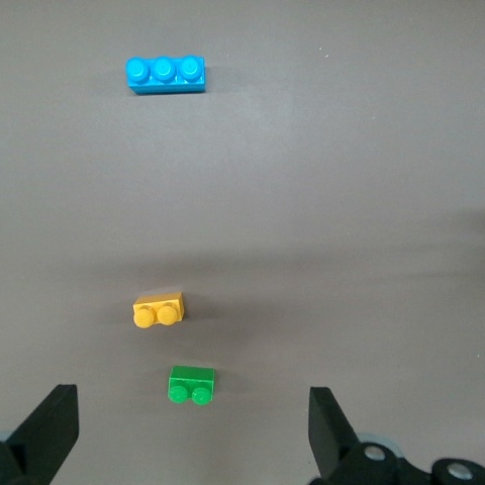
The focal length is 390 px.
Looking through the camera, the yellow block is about 524 millimetres away.
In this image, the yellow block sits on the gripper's left.
